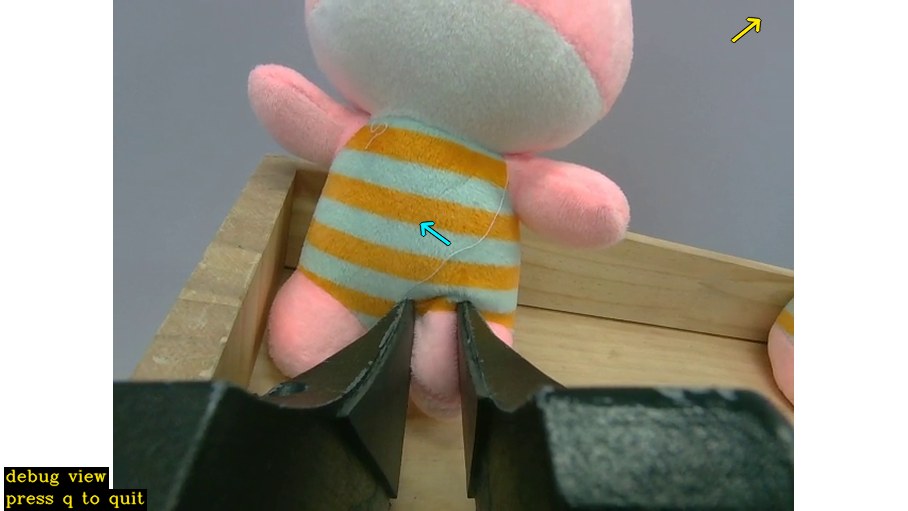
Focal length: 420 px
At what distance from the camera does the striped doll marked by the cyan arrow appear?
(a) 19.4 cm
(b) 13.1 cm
b

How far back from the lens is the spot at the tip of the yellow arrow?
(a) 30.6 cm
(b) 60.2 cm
a

